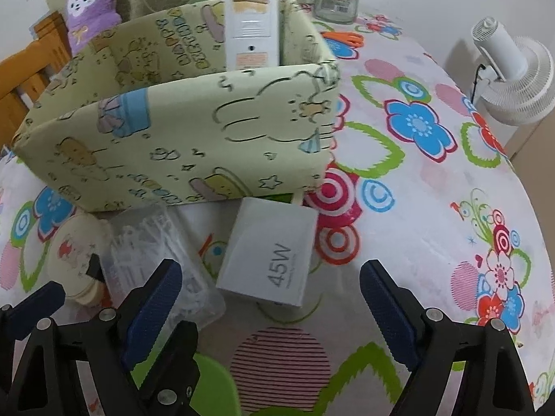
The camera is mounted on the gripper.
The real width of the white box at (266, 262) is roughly 4.4 cm.
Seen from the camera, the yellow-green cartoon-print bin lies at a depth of 9.5 cm.
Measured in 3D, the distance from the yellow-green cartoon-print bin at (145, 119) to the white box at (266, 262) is 9.0 cm.
